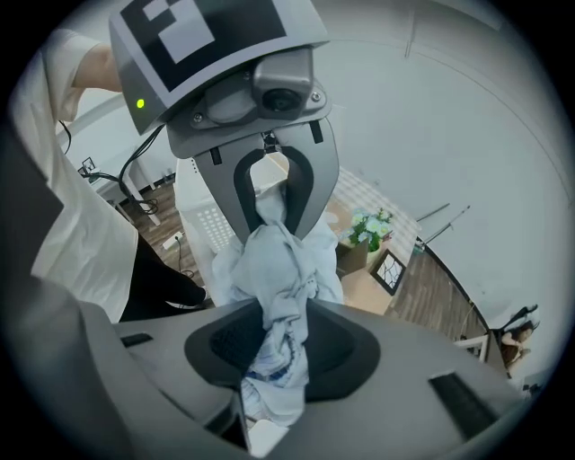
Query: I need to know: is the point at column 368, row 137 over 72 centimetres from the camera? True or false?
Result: true
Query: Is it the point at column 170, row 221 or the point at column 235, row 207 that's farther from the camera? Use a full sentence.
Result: Of the point at column 170, row 221 and the point at column 235, row 207, the one farther from the camera is the point at column 170, row 221.
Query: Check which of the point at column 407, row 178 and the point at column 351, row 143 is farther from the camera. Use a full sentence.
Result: Of the point at column 407, row 178 and the point at column 351, row 143, the one with the larger depth is the point at column 351, row 143.
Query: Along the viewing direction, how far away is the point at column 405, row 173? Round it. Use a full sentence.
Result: From where the picture was taken, the point at column 405, row 173 is about 120 centimetres away.
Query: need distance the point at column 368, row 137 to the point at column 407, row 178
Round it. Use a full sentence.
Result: The actual distance between the point at column 368, row 137 and the point at column 407, row 178 is close to 67 centimetres.
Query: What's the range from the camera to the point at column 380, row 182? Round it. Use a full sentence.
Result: The distance from the camera to the point at column 380, row 182 comes out to 152 centimetres.
